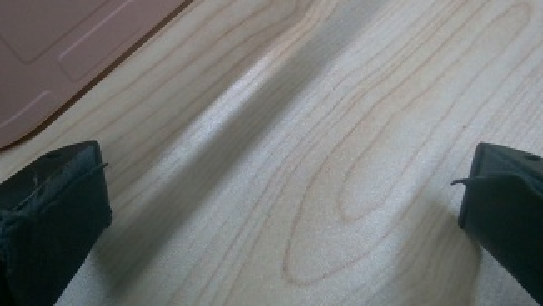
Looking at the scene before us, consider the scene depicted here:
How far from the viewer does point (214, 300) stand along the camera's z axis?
87 mm

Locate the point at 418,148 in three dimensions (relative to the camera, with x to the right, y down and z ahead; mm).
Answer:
(42, -1, 105)

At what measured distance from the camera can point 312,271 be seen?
0.296ft

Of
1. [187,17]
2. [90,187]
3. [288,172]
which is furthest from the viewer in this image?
[187,17]

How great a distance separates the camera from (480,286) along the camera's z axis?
9.1 centimetres

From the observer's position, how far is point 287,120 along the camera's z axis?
107mm

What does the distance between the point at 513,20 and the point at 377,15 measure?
4.6 centimetres

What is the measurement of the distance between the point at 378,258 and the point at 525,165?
3.9 cm

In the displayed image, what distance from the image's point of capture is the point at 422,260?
93 millimetres

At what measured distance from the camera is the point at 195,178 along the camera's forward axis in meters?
0.099

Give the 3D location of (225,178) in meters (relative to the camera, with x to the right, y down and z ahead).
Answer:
(-0.013, 0.007, 0.099)

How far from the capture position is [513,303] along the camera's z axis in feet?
0.293

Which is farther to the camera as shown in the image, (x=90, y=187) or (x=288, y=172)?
(x=288, y=172)

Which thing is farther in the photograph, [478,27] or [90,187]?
[478,27]

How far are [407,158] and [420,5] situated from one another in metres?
0.059

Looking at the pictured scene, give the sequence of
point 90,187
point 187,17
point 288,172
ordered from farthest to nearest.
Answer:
point 187,17, point 288,172, point 90,187

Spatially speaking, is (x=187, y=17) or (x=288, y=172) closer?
(x=288, y=172)

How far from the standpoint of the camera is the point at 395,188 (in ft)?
0.328

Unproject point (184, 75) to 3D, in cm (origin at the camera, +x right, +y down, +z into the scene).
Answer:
(-2.7, -2.4, 11.2)

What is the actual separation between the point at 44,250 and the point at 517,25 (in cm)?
15.1

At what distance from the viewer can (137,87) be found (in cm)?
11.0

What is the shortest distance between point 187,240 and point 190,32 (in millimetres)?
68

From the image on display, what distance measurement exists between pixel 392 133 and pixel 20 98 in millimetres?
100
